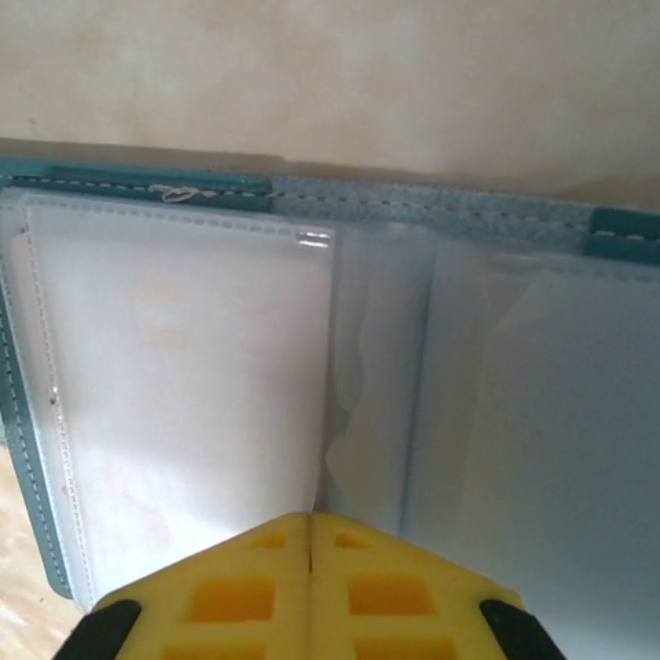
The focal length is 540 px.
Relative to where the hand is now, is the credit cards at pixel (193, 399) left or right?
Left

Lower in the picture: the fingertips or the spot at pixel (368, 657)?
The spot at pixel (368, 657)

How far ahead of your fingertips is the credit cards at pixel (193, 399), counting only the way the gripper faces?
0.013 m

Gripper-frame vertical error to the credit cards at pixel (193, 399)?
Up 0.021 m

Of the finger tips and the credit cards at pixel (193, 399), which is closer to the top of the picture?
The credit cards at pixel (193, 399)

